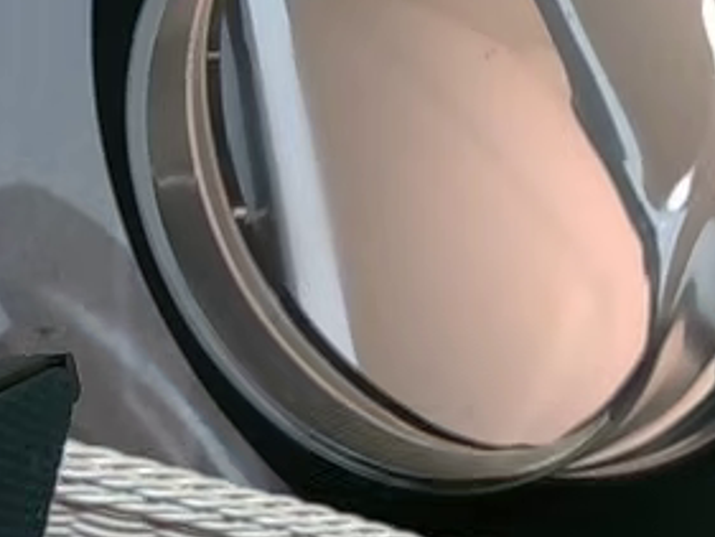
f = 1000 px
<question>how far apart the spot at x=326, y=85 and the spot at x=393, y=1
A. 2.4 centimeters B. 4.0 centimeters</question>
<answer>B</answer>
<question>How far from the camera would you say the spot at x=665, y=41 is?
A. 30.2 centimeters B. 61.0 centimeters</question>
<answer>A</answer>
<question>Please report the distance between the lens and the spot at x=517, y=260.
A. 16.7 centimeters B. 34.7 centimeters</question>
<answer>B</answer>
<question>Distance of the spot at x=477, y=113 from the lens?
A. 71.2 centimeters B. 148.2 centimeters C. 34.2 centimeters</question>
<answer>C</answer>
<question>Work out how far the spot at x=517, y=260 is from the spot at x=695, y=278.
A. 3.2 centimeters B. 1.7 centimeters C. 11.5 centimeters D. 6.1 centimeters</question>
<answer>D</answer>
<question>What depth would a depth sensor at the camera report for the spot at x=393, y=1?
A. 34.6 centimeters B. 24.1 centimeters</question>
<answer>A</answer>
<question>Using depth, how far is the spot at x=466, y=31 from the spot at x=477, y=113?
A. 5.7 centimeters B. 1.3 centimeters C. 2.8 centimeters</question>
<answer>C</answer>
